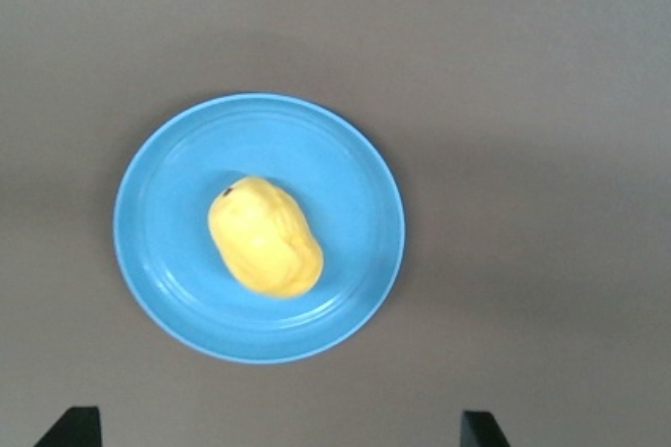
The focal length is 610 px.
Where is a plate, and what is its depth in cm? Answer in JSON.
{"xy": [283, 139], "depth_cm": 41.5}
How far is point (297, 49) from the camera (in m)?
0.404
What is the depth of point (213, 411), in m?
0.484
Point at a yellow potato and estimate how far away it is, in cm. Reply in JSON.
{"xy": [258, 226], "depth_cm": 38.4}
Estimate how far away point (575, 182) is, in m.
0.436
